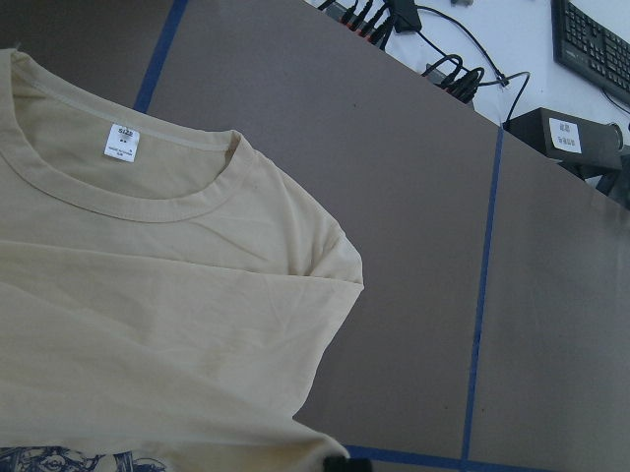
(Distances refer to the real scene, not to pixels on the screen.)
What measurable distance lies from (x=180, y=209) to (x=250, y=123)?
10.3cm

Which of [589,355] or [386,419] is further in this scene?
[589,355]

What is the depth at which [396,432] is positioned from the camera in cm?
43.1

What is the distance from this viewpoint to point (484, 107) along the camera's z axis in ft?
2.390

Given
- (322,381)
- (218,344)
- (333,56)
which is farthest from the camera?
(333,56)

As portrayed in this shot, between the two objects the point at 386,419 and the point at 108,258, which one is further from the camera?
the point at 386,419

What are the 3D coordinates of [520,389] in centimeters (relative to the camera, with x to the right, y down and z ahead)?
(23.8, 17.6, 53.2)

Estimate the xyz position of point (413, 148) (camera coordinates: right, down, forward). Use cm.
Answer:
(10.7, -9.8, 50.0)

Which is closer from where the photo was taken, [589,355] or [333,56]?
[333,56]

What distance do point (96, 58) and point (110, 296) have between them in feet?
0.582

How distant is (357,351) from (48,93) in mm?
322

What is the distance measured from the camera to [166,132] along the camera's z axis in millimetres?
358

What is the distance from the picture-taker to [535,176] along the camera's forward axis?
24.10 inches

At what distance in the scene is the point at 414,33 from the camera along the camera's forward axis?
66.9cm

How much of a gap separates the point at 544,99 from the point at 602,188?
7.40 inches

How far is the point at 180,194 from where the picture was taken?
35.7 cm

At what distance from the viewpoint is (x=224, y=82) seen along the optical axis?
392 millimetres

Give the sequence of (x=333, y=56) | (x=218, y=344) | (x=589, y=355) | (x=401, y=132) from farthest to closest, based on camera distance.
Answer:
(x=589, y=355) → (x=401, y=132) → (x=333, y=56) → (x=218, y=344)

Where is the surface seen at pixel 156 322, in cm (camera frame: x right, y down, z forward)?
(-11.5, 6.0, 32.9)

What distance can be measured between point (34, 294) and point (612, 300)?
2.369 ft

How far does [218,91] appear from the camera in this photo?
388mm

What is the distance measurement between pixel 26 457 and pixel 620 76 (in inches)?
46.38

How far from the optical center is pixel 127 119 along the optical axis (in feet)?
1.127
